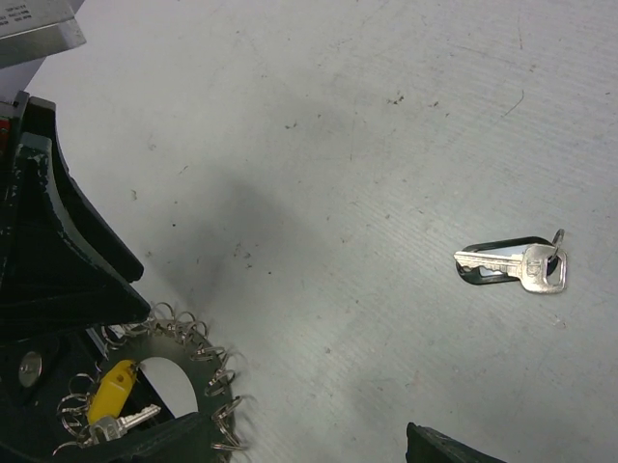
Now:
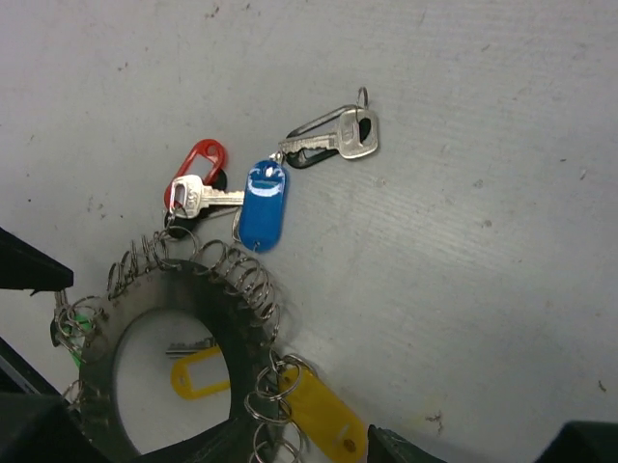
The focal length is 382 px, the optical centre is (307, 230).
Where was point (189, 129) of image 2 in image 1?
[354, 209]
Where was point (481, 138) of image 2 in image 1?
out of view
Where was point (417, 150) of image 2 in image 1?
[611, 305]
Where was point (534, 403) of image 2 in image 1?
out of view
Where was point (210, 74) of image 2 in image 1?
[386, 162]
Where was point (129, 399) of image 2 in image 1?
[246, 449]
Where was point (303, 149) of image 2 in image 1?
[480, 267]
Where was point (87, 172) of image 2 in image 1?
[235, 218]
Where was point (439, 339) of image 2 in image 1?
out of view
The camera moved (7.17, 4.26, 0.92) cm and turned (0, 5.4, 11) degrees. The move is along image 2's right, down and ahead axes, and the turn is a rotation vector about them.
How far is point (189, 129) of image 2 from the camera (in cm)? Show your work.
In image 1: (354, 209)
Lens distortion: small
Corrected for the turn = (354, 209) rotated by (0, -5.4, -11) degrees = (313, 204)
Disparity in x = 313 − 189 = 124 px
Pixels from centre = 313 − 307 = 6 px
Depth = (focal length × move right − pixels from centre × move ahead) ÷ disparity = (382 × 7.17 − 6 × 0.92) ÷ 124 = (2738.94 − 5.52) ÷ 124 = 2733.42 ÷ 124 = 22.0 cm
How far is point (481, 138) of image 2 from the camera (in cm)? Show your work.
In image 1: out of view, so can't triangulate
Estimated depth ≈ 15.5 cm
